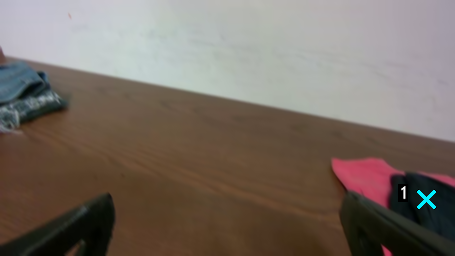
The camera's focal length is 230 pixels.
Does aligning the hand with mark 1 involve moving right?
Yes
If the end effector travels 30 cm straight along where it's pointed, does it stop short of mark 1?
No
